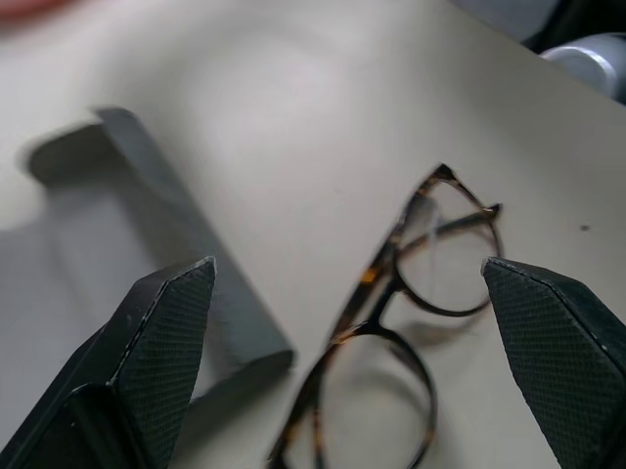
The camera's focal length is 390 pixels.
estimated depth of the spot at pixel (380, 343) (m): 0.138
measured depth of the spot at pixel (304, 441) (m): 0.128
range to the spot at pixel (170, 411) (m): 0.070
depth to the spot at pixel (237, 308) (m): 0.133
the spot at pixel (242, 263) vs the spot at pixel (522, 294) depth delta (m): 0.080
the spot at pixel (522, 294) ↔ the spot at pixel (242, 263) distance (m): 0.110
